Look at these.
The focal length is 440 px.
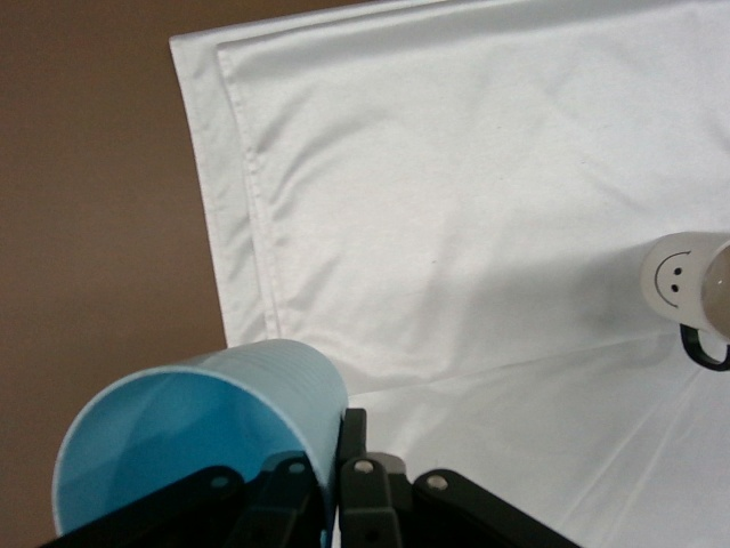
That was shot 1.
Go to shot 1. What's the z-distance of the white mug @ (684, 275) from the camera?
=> About 37.1 centimeters.
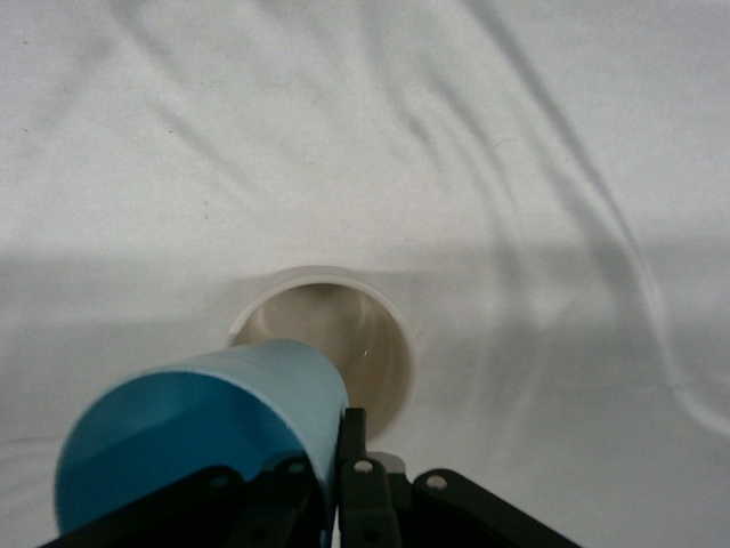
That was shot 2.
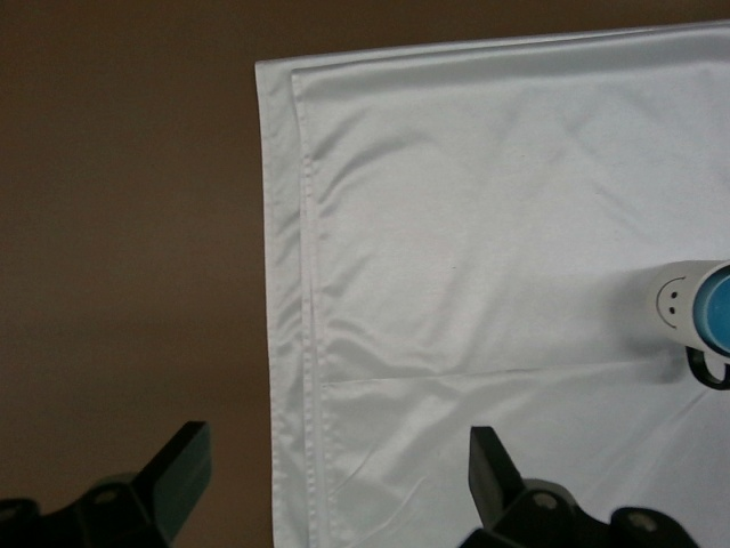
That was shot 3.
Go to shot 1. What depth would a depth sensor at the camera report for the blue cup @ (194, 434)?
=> 17.1 centimeters or so.
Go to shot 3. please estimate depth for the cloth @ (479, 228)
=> The cloth @ (479, 228) sits about 48.7 centimeters away.
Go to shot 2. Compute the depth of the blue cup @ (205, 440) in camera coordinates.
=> 17.6 centimeters.
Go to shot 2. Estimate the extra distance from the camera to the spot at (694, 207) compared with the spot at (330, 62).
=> 5.3 centimeters, approximately.
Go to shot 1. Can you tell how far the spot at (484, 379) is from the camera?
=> It's about 45.2 centimeters away.
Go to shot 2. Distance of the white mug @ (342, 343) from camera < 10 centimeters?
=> no
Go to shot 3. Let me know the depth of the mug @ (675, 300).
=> The depth is 41.1 centimeters.
